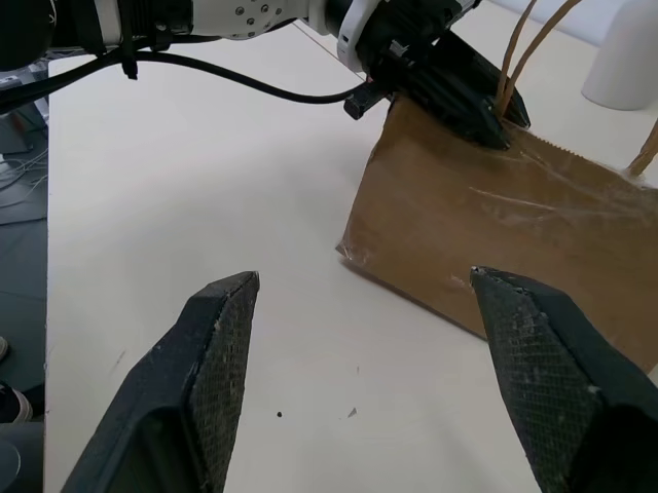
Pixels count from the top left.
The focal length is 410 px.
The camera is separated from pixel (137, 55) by 23.7 cm.
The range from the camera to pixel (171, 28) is 23.0 cm.
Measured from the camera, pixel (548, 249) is 23.3 cm away.
